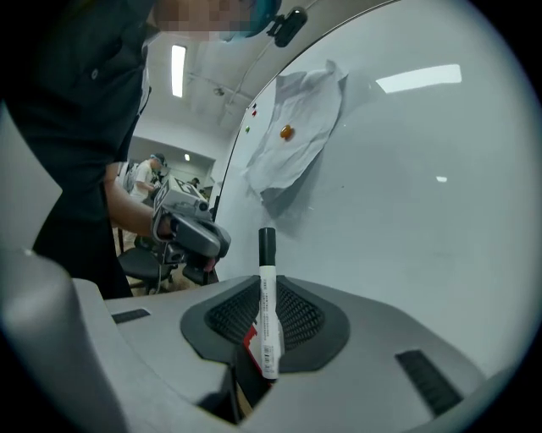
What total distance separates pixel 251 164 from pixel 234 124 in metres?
3.540

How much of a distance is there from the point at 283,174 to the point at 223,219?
14.87 inches

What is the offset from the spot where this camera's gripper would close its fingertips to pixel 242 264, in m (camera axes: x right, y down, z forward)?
(-0.063, 0.063, 0.185)

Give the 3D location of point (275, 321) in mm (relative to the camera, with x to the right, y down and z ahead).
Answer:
(3, 102, 103)

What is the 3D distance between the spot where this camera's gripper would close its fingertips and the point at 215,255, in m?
0.079

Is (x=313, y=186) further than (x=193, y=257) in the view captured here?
No

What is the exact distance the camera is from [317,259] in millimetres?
137

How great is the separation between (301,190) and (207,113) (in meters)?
4.000

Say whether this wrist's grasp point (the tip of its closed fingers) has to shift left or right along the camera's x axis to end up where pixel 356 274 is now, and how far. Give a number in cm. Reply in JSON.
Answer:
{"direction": "right", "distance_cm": 8.4}

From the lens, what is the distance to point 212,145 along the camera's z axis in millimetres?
3085

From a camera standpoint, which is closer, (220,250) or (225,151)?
(220,250)

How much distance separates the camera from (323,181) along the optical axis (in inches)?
5.85

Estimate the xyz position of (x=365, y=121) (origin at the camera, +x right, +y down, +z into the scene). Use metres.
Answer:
(0.105, -0.106, 0.106)

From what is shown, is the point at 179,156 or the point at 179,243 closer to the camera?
the point at 179,243

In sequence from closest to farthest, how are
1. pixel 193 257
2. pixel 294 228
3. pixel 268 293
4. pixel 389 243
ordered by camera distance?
pixel 389 243 → pixel 268 293 → pixel 294 228 → pixel 193 257

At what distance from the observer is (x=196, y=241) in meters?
0.153

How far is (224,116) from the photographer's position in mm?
2550

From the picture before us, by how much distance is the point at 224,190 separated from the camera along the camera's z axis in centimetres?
60.1

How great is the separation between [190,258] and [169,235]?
56mm

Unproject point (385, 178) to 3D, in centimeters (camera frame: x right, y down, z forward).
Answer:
(10.1, -3.4, 9.0)

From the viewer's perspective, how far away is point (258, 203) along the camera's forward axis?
277mm

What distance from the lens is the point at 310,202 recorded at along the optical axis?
0.160 metres

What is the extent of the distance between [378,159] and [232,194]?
44.7cm

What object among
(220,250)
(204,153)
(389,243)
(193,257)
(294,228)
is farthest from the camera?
(204,153)

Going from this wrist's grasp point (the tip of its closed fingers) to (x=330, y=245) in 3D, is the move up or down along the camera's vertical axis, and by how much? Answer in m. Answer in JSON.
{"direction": "up", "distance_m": 0.021}

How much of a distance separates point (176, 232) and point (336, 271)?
0.218 metres

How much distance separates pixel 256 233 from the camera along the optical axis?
0.863 feet
